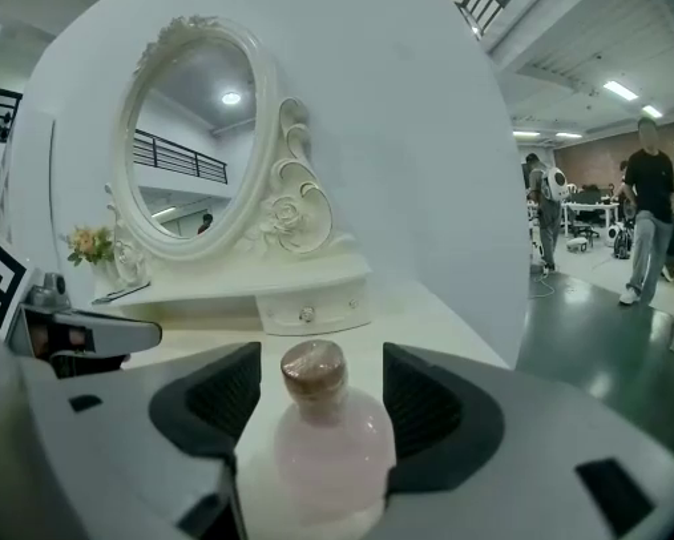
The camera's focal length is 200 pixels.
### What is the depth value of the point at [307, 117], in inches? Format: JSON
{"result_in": 13}

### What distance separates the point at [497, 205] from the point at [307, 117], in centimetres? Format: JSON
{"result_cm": 46}

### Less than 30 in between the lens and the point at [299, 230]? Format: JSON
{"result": true}

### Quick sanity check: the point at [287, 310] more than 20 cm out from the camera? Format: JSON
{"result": true}

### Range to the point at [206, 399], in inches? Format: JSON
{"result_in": 2}

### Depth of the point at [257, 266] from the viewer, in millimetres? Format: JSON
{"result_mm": 396}

